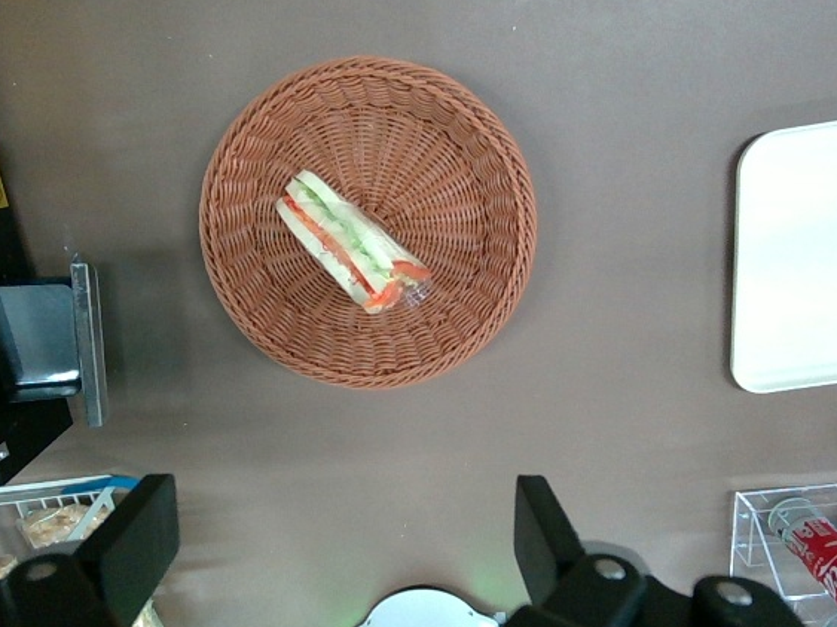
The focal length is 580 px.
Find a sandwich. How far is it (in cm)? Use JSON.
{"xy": [350, 242], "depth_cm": 45.9}
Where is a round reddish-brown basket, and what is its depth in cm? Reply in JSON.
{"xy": [464, 159], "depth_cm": 52.2}
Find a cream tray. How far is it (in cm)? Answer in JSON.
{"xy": [806, 256], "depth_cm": 55.6}
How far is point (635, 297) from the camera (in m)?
0.575
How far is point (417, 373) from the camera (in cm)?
54.5
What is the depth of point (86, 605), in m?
0.092
